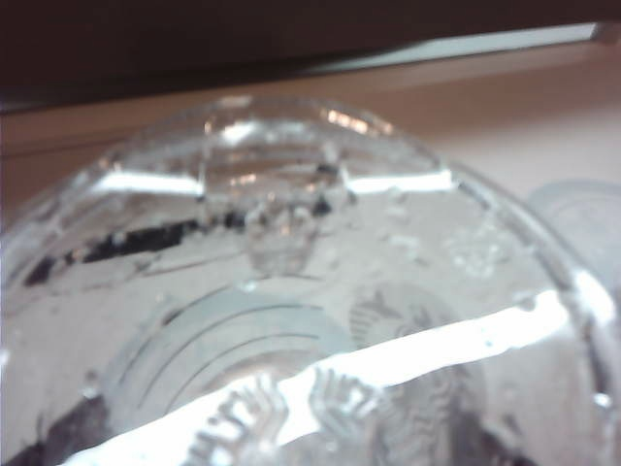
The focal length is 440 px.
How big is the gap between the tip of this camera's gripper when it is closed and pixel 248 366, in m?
0.09

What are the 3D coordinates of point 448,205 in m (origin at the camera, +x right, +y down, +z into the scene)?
(0.072, -0.016, 0.243)

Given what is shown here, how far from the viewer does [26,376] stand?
0.553 ft

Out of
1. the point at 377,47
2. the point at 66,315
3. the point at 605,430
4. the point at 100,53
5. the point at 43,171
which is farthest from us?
the point at 377,47

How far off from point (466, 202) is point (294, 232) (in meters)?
0.10

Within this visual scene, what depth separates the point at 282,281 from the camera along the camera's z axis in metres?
0.21

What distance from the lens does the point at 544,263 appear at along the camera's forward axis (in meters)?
0.22

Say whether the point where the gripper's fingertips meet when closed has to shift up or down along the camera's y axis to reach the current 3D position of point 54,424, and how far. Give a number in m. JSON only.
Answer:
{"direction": "down", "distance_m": 0.030}

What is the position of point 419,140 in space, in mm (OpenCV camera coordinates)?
(66, -61, 287)

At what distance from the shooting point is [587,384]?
17.5 cm

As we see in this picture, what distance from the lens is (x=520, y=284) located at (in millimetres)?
208

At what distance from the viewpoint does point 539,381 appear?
0.576ft

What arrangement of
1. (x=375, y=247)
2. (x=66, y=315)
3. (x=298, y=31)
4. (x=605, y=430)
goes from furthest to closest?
(x=298, y=31), (x=375, y=247), (x=66, y=315), (x=605, y=430)

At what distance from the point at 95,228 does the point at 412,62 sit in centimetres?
27.4

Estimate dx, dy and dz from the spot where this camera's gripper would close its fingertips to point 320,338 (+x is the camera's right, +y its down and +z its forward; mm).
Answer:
(10, 7, 93)

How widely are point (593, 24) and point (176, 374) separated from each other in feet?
1.44

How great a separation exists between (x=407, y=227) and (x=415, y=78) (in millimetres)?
167

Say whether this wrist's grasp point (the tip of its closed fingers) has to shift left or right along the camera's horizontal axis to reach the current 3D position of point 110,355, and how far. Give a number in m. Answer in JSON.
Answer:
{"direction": "left", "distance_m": 0.074}

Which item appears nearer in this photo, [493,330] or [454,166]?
[493,330]

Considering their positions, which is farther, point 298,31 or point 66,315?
point 298,31

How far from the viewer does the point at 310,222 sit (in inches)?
9.07

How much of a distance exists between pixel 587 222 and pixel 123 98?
30.0 centimetres

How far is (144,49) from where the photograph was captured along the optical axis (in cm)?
27.7

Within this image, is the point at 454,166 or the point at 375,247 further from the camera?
the point at 454,166

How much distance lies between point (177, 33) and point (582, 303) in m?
0.27

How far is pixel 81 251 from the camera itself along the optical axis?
21.1 cm

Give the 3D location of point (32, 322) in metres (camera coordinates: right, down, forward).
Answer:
(-0.119, 0.037, 0.184)
